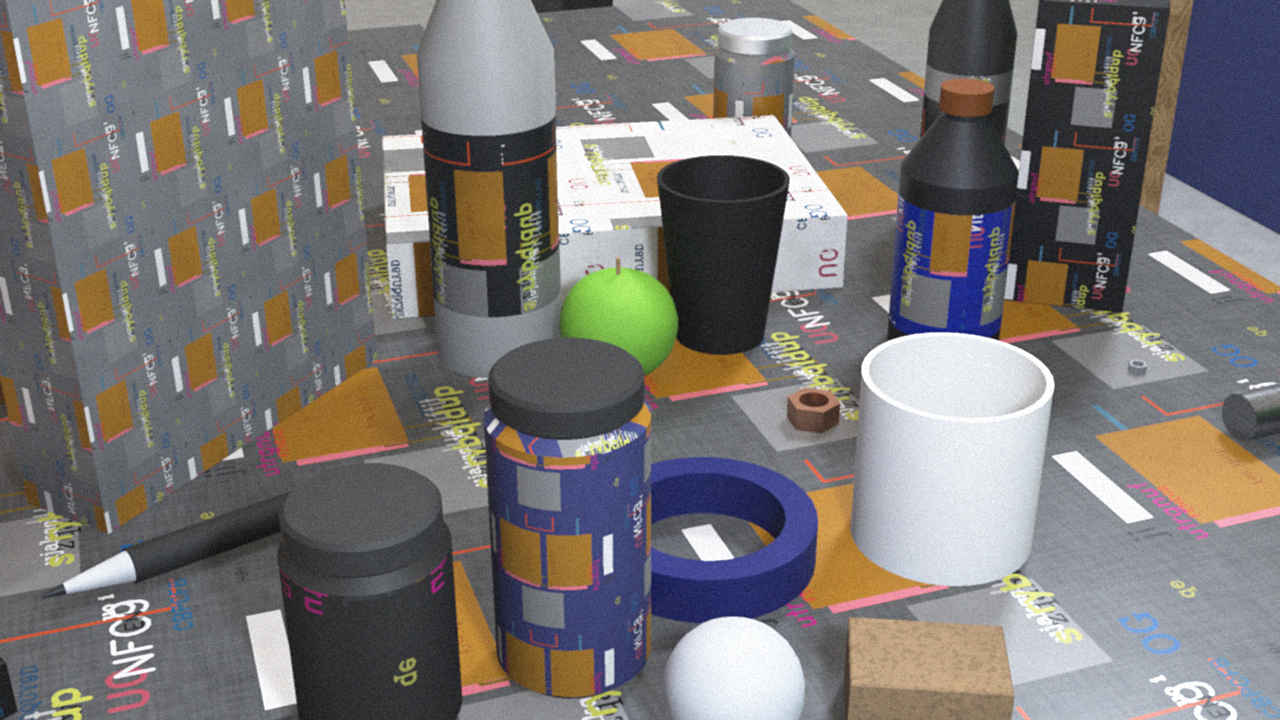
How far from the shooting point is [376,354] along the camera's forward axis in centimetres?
93.1

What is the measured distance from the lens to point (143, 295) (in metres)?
0.751

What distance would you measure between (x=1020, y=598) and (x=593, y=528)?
0.745ft

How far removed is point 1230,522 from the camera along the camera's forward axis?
2.544 ft

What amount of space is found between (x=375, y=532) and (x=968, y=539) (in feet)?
0.938

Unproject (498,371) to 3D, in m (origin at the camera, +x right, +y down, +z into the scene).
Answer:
(-0.056, 0.005, 0.615)

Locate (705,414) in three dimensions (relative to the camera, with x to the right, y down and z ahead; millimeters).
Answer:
(37, 31, 874)

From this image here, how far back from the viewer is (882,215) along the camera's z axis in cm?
113.6

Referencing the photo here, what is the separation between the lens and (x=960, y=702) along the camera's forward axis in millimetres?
610

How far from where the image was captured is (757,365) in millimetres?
927

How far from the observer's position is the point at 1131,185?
951 millimetres

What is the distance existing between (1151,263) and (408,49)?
0.777 meters

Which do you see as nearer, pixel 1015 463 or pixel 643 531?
pixel 643 531

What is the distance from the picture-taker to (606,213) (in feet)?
3.286

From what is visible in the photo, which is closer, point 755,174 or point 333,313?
point 333,313

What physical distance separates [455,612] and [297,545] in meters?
0.076

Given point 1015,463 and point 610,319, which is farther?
point 610,319
